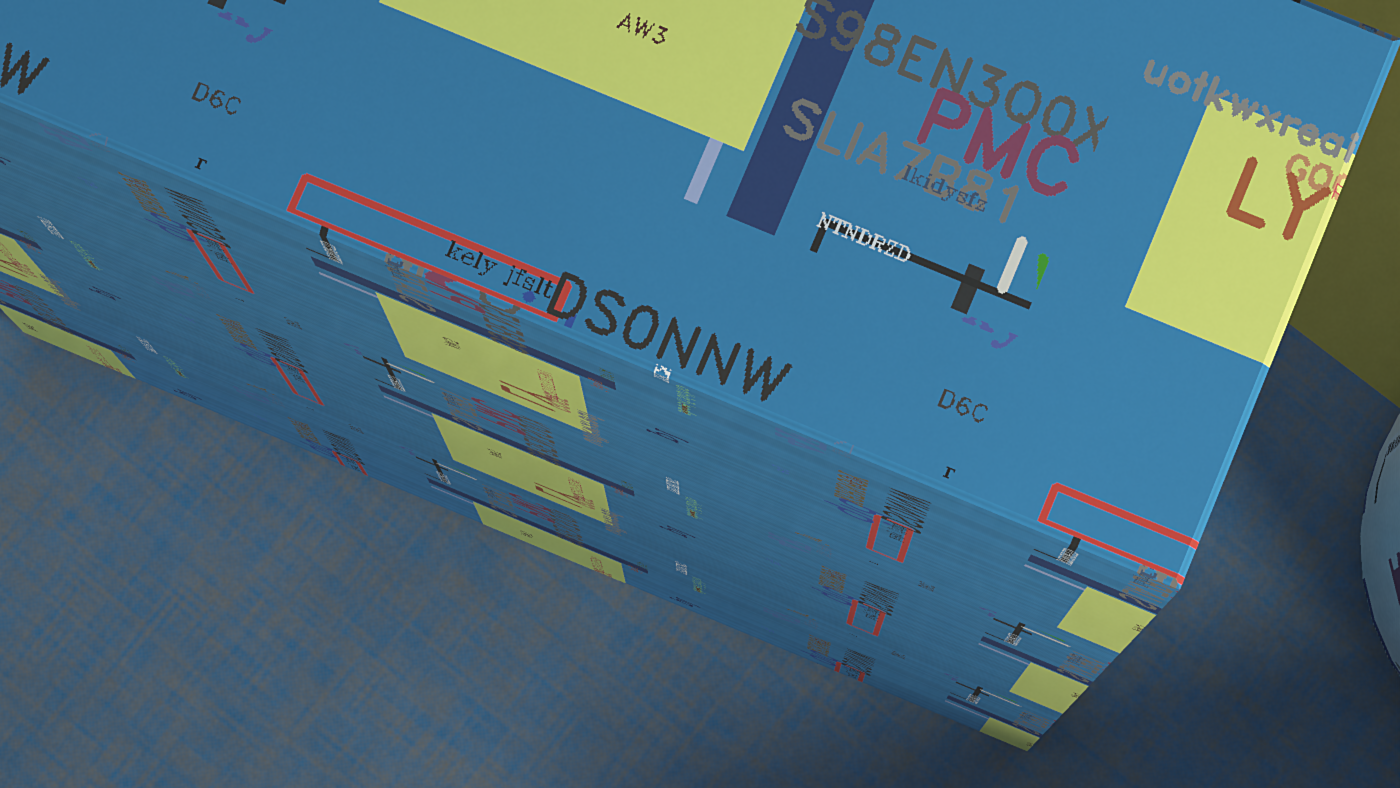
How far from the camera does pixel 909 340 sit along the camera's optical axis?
40.4 cm

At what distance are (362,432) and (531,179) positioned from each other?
0.527ft

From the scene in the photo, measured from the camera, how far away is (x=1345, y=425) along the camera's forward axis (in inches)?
24.30

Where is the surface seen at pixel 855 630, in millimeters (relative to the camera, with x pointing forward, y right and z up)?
(549, 21, -32)

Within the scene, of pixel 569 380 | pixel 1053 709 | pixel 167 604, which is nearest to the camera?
pixel 569 380

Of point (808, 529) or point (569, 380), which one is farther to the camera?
point (808, 529)

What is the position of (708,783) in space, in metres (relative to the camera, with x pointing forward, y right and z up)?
(0.609, 0.001, -0.059)

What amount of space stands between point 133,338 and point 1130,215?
0.202 meters

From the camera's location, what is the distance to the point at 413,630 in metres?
0.613

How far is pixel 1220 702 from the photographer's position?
24.03 inches

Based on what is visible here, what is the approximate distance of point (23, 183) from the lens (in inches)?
18.12

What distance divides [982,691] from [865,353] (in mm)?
161

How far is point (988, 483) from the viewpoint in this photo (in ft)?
1.317

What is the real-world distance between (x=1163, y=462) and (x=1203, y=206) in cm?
2.6

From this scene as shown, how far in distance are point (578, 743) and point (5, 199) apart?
0.537 feet

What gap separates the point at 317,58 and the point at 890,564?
0.101 metres

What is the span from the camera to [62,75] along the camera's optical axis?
0.409 meters

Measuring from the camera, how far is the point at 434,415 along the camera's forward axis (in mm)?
511

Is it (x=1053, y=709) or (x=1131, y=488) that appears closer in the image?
(x=1131, y=488)

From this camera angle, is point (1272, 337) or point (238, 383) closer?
point (1272, 337)

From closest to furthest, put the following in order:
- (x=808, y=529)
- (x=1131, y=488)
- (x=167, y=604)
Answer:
(x=1131, y=488), (x=808, y=529), (x=167, y=604)

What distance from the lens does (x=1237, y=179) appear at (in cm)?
40.6

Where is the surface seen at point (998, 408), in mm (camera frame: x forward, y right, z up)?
(403, 30, -1)
